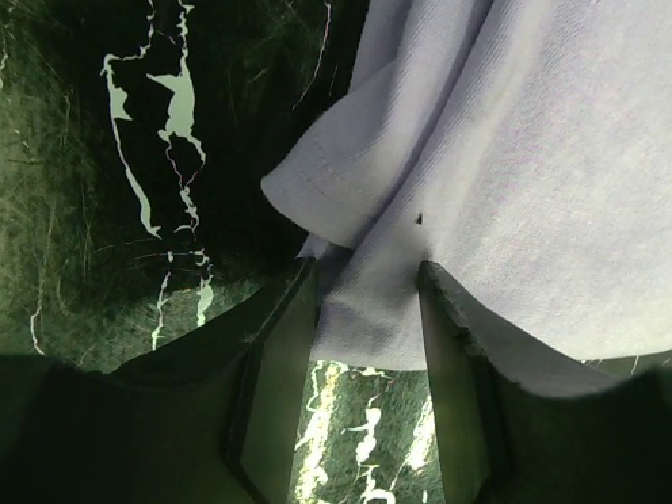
Operator: Along the gripper's pointing direction, would the cloth seen at [565, 125] lie beyond a 16 millimeters advance?
Robot: yes
Operator: Is the target, the cloth seen at [565, 125], left or right of where the fingers are? Reply in plain English.
Robot: Confirmed: right.
